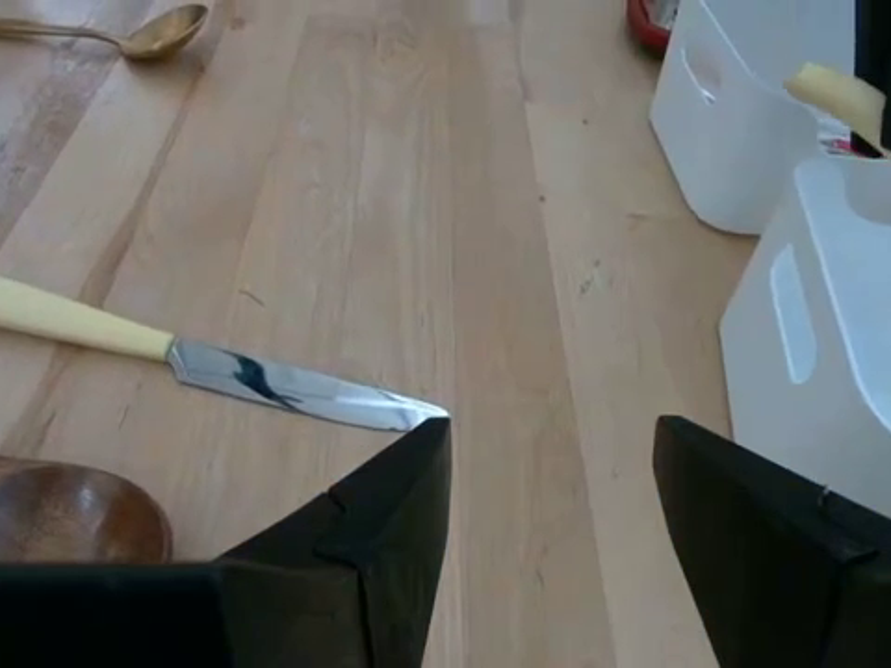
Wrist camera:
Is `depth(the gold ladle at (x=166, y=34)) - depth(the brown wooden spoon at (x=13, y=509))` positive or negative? positive
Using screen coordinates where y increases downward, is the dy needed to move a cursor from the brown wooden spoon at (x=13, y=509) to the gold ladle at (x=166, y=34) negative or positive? negative
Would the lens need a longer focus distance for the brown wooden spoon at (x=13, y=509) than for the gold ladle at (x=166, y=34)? no
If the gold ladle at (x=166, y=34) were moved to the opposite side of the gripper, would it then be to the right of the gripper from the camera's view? yes
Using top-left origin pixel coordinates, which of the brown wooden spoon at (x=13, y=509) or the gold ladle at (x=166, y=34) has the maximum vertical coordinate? the brown wooden spoon
